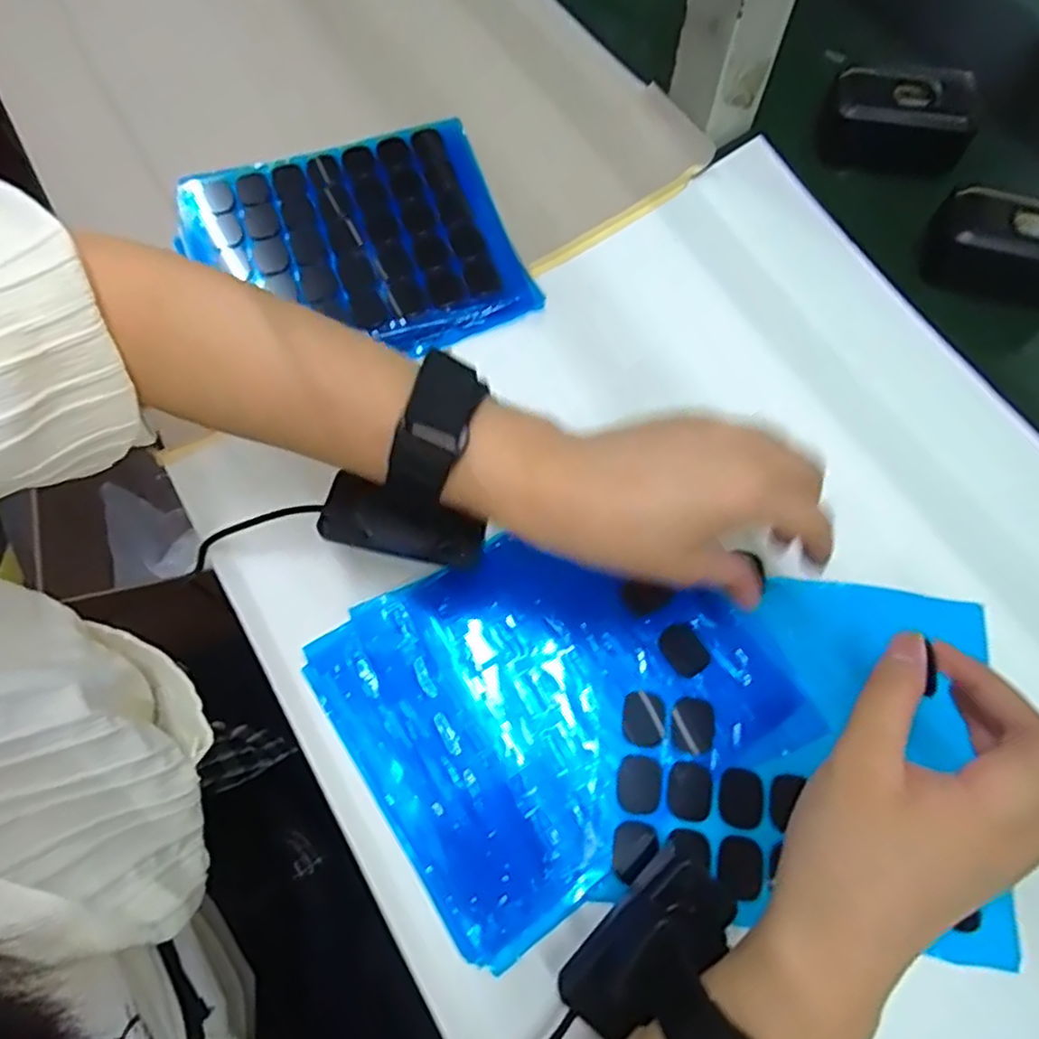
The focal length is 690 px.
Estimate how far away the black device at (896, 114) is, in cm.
42.9
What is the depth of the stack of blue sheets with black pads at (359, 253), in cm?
40.5
